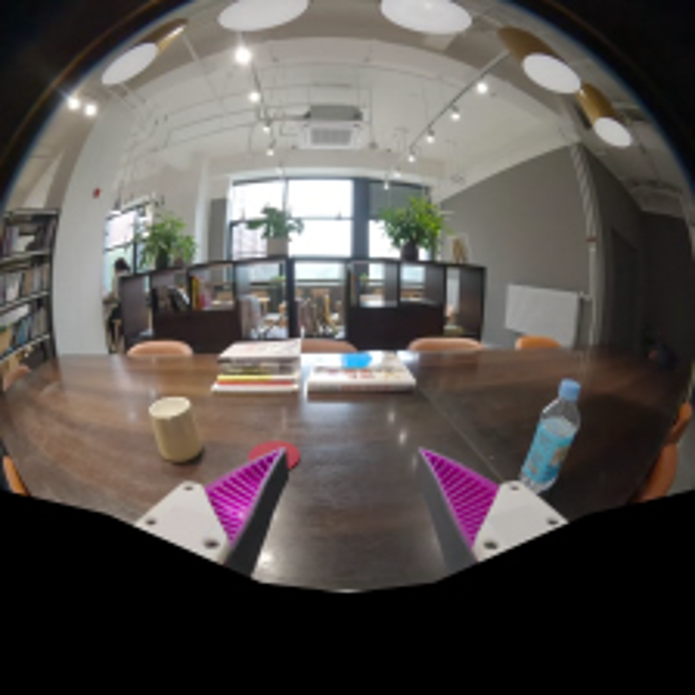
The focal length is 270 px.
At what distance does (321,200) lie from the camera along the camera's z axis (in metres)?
5.712

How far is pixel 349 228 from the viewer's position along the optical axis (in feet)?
19.632

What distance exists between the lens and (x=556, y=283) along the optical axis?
8.712ft

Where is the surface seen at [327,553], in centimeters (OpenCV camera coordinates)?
(-2.3, 23.1, 23.6)

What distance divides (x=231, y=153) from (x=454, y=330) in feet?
19.759

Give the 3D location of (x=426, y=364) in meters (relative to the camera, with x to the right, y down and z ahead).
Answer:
(0.273, 0.062, 0.920)

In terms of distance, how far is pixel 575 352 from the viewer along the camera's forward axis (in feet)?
3.496

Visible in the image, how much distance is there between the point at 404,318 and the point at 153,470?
5.851 ft

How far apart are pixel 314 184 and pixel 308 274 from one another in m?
2.238

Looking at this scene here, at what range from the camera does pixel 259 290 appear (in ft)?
19.368

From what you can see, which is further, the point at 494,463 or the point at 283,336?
the point at 283,336

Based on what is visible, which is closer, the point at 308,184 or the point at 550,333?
the point at 550,333

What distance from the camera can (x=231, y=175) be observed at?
4.873 meters

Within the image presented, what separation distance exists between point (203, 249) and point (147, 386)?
594.0cm

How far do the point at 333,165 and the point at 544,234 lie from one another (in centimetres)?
451.7

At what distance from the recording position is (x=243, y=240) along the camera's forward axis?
576.2 centimetres

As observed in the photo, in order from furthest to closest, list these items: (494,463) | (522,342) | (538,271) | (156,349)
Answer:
(538,271) → (522,342) → (156,349) → (494,463)

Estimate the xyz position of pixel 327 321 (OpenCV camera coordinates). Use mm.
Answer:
(-151, -184, 1941)

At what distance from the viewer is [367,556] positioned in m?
0.231

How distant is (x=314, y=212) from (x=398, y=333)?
5041 millimetres

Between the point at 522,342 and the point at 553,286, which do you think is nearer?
the point at 522,342

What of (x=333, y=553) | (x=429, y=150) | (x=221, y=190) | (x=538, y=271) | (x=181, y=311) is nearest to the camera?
(x=333, y=553)

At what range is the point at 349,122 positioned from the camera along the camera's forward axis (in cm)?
255.8
